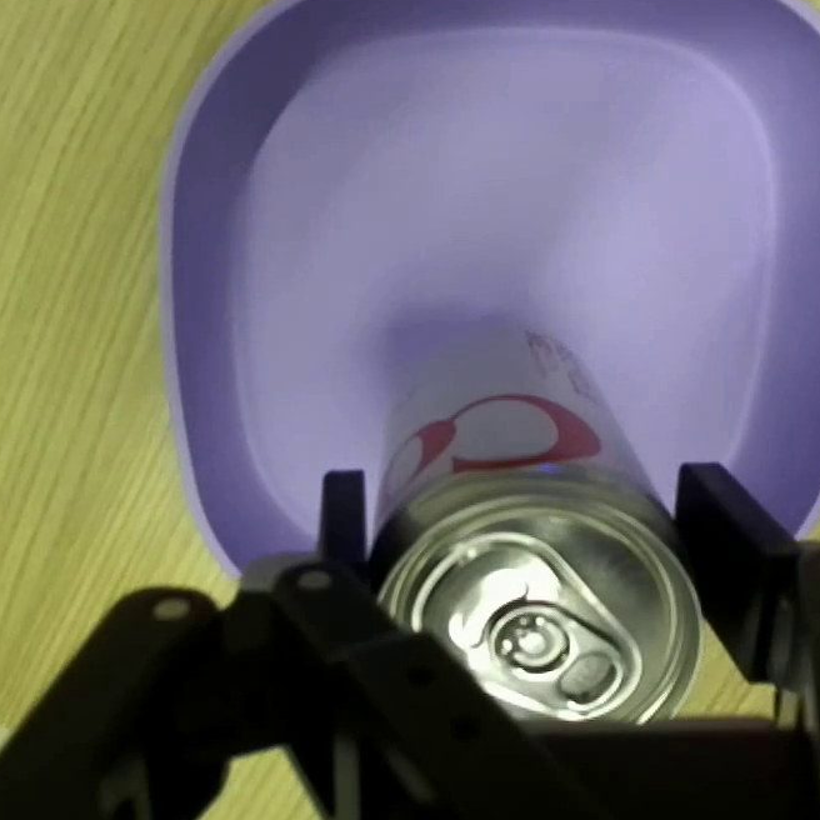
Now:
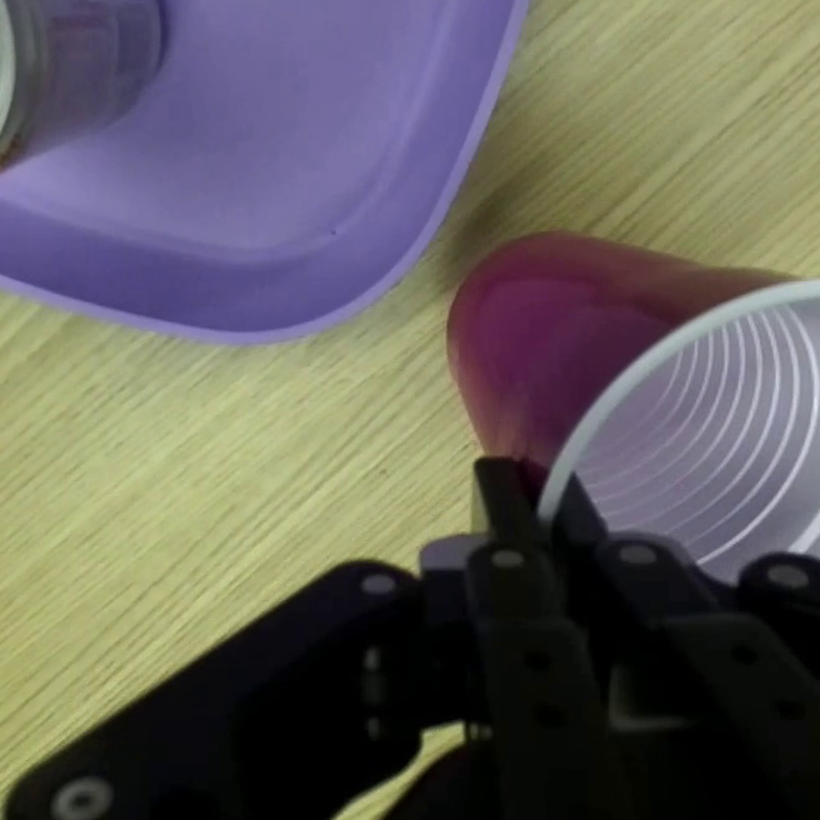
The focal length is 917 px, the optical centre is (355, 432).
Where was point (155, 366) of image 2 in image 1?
hidden
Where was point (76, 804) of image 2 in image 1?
on the gripper
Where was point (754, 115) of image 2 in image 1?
out of view
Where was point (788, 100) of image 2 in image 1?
out of view
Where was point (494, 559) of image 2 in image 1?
on the gripper
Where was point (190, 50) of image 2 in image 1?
hidden
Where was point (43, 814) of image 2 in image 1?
on the gripper
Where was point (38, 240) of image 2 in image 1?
hidden
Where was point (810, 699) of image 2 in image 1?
on the gripper
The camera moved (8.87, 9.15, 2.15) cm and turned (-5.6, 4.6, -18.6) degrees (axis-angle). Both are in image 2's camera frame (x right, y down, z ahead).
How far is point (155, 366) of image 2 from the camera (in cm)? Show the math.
Match in image 1: hidden, so can't triangulate
Depth by eye ≈ 29.2 cm
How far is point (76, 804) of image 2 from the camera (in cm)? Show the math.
Match in image 1: it moves with the camera, so can't triangulate
Depth by eye ≈ 8.6 cm
